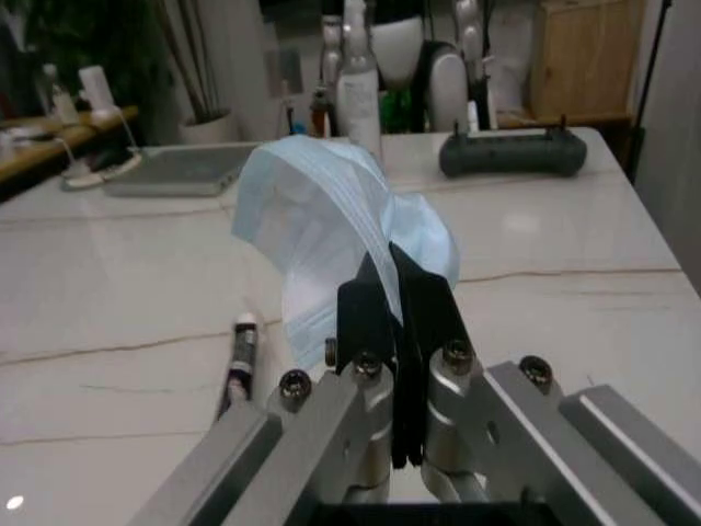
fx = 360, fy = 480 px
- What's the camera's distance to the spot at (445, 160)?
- 59.2 cm.
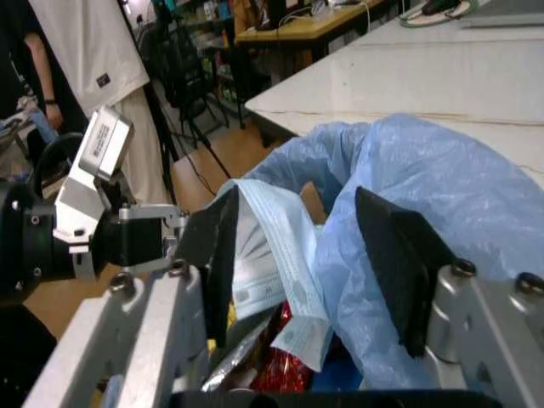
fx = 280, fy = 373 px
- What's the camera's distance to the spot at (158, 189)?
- 137.4 cm.
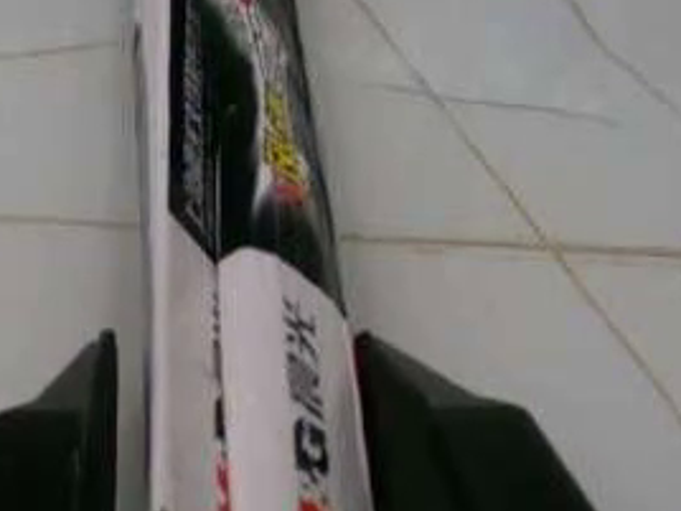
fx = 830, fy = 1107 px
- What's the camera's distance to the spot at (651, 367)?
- 14.6 cm.
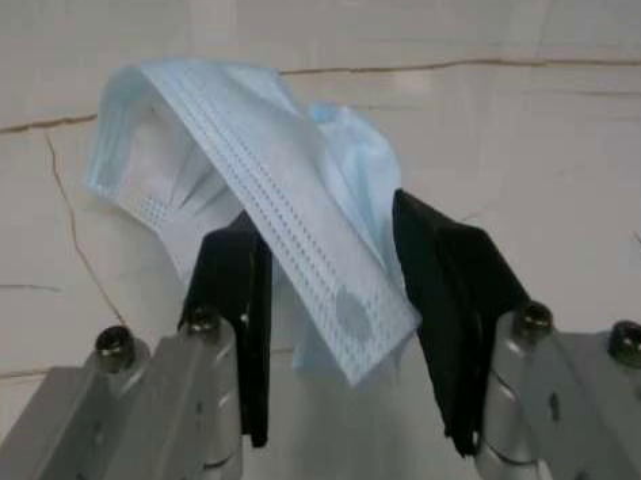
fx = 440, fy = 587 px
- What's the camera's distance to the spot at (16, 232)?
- 17.2 cm.
